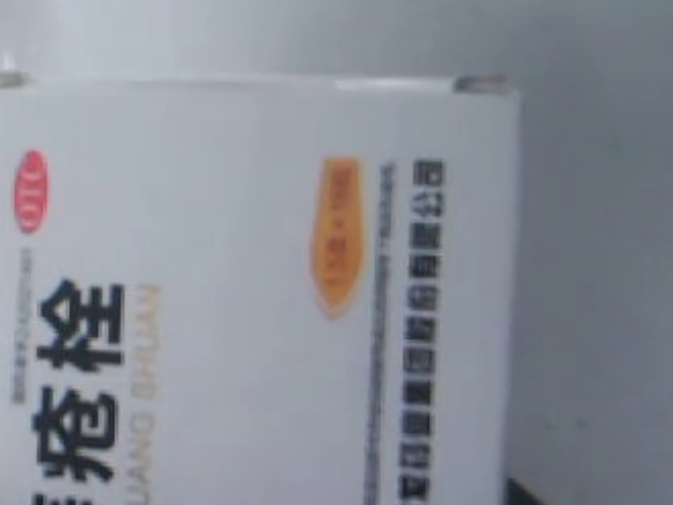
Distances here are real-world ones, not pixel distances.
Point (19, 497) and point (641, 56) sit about 7 in from each other.
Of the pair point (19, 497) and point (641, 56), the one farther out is point (641, 56).
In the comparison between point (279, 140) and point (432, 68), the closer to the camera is point (279, 140).
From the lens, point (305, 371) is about 4 in away.
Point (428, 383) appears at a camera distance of 4 in.
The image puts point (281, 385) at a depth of 4 in.
